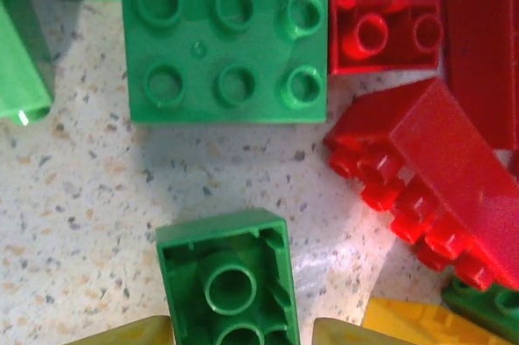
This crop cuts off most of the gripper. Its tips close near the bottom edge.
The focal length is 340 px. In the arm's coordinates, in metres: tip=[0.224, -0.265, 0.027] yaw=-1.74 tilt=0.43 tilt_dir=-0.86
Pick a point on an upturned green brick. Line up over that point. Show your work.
Upturned green brick: at (233, 306)
Where the gripper would land: (242, 335)
Offset right in the picture ≈ -0.004 m
Offset up in the picture ≈ 0.012 m
Picture right, in the arm's axes = (cos(yaw), sin(yaw)) = (cos(-1.74), sin(-1.74)) = (-0.168, -0.986)
Picture up, in the arm's axes = (-sin(yaw), cos(yaw)) = (0.986, -0.168)
Move = offset right * picture right + offset up * picture up = -0.004 * (-0.168, -0.986) + 0.012 * (0.986, -0.168) = (0.013, 0.002) m
Target = tip + move = (0.224, -0.265) + (0.013, 0.002) = (0.237, -0.263) m
Length of the move = sqrt(0.013^2 + 0.002^2) = 0.013 m
Lined up already (within 0.02 m)? 0.013 < 0.02, so yes
